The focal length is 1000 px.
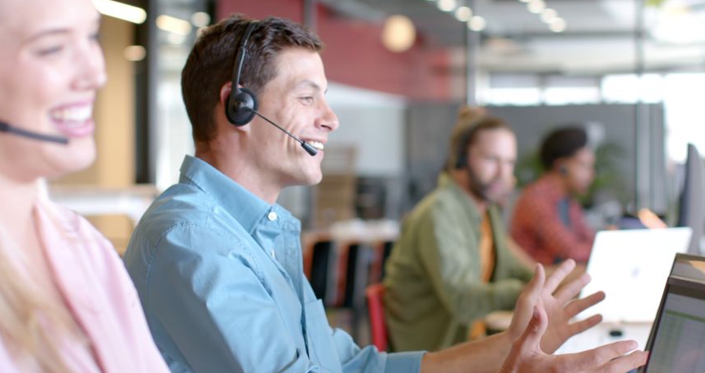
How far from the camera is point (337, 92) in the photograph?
33.5 feet

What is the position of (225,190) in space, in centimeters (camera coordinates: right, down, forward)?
(-24, 1, 191)

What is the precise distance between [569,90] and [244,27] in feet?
20.7

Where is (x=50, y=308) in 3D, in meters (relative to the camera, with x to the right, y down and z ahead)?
(-0.31, 0.13, 1.03)

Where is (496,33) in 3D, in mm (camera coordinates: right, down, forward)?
(1231, -1307, 8494)

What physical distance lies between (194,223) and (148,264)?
104mm

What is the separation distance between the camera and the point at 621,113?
26.3 ft

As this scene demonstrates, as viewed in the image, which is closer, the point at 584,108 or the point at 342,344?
the point at 342,344

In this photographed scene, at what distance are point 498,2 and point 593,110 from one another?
58.5 inches

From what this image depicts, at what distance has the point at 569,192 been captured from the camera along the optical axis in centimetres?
570

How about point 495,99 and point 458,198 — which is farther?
point 495,99

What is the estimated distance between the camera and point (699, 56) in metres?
8.81

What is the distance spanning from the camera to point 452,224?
3.75 meters

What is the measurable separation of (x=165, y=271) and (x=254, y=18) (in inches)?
24.5

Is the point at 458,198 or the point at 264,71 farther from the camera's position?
the point at 458,198

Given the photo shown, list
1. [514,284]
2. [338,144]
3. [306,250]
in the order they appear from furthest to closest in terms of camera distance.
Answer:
[338,144] → [306,250] → [514,284]

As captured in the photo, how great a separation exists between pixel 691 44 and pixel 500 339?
24.5 ft

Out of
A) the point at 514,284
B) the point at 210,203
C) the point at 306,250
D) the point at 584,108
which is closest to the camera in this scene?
the point at 210,203

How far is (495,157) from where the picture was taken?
13.2ft

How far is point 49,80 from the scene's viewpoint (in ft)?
3.35

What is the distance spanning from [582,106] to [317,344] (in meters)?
6.46

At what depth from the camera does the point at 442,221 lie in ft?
12.1

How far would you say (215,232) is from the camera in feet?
5.68
